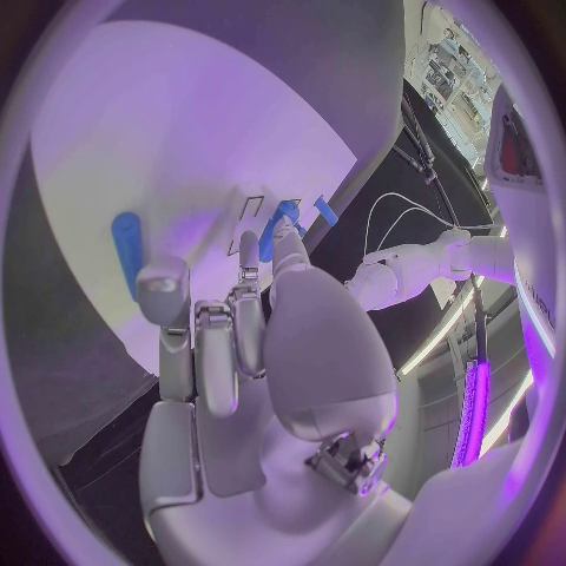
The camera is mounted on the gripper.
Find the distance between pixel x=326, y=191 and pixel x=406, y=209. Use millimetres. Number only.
557

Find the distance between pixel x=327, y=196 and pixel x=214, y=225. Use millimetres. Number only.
234

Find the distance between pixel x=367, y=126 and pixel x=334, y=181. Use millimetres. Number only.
95

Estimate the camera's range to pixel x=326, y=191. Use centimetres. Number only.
25.4

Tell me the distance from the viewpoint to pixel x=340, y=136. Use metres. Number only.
0.150

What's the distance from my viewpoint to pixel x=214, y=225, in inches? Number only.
4.5

